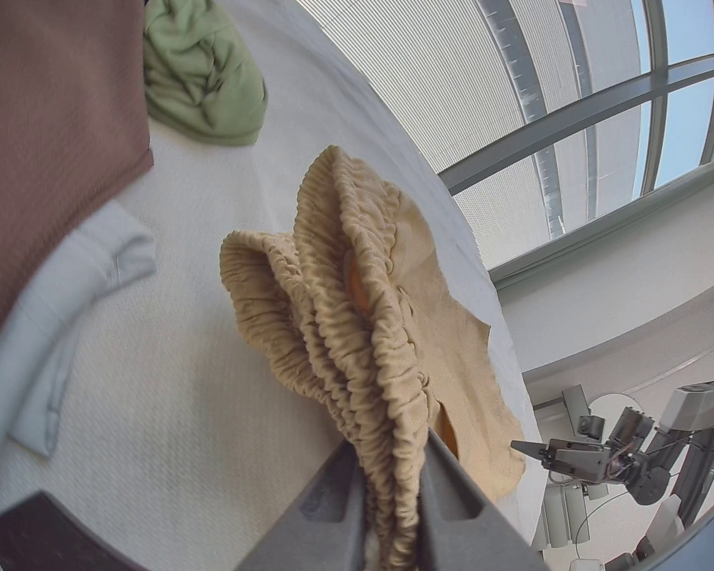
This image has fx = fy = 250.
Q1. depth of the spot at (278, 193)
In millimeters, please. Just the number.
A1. 168

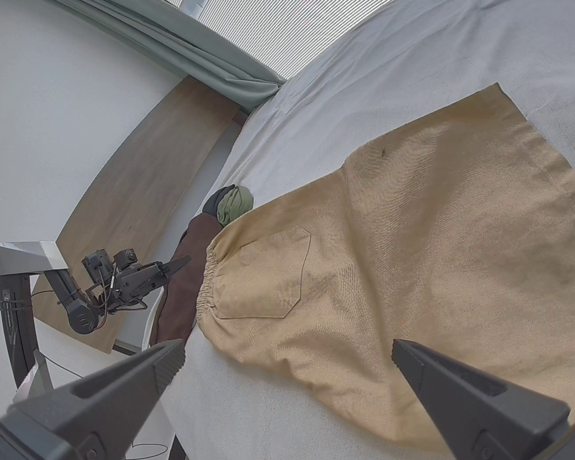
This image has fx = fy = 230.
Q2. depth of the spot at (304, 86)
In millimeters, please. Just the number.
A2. 777

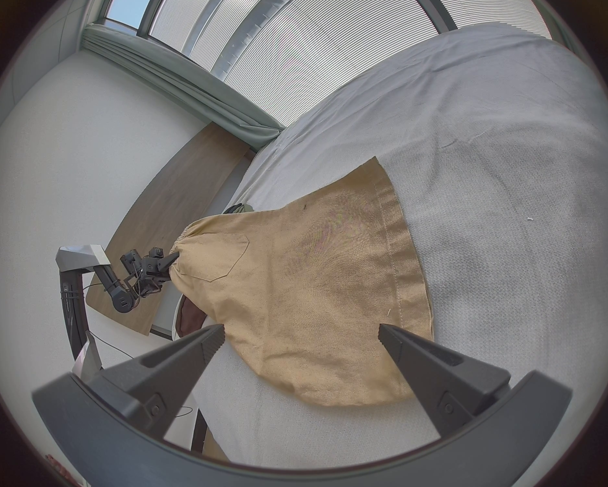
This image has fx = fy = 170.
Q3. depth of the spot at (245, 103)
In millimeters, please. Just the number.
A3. 932

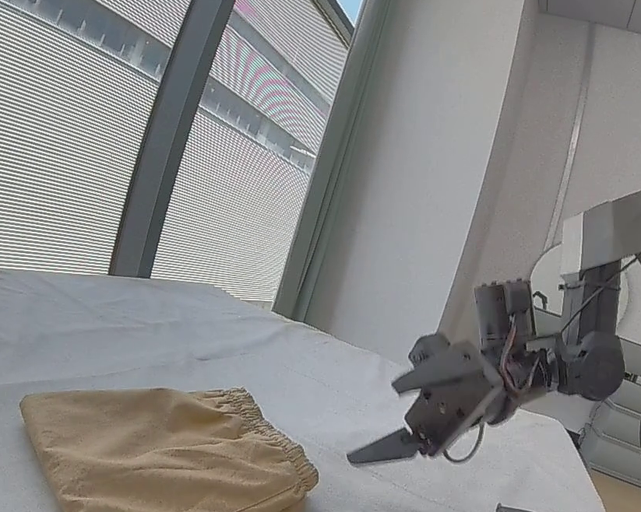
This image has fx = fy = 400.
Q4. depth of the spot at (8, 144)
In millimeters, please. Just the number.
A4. 977

